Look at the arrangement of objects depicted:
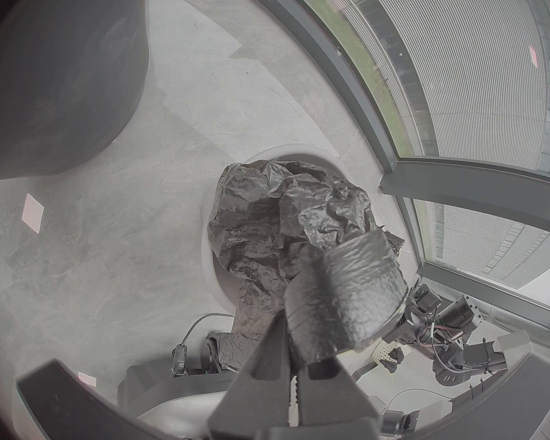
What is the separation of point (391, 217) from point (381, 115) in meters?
0.529

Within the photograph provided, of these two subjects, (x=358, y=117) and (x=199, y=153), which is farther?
(x=358, y=117)

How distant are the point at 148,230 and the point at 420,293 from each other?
50.6 centimetres

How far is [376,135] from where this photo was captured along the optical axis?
53.0 cm

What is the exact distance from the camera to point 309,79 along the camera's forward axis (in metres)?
0.400

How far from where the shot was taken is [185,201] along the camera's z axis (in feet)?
1.119

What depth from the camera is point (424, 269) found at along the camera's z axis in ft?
4.435

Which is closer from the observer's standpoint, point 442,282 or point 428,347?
point 428,347

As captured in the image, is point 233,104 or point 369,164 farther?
point 369,164

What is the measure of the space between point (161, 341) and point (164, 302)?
140 millimetres

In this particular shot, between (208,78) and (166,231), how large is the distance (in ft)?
1.097

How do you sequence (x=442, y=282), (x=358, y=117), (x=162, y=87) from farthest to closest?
(x=442, y=282) > (x=358, y=117) > (x=162, y=87)

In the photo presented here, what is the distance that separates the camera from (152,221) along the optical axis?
12.43 inches

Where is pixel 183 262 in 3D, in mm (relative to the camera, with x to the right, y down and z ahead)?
(-208, 94, 364)

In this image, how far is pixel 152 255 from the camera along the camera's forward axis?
327 mm

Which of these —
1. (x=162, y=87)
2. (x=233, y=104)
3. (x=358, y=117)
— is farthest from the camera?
(x=358, y=117)

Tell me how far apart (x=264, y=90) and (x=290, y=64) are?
4.88 inches

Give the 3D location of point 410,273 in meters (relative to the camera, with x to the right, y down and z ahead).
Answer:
(1.286, 0.515, 1.308)

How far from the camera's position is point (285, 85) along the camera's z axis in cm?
37.6

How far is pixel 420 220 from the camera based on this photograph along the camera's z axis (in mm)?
940

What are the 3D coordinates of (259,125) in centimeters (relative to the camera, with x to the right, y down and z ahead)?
(-3.8, -22.1, 37.6)

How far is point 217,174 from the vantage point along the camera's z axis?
0.360m

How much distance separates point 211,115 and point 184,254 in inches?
11.94
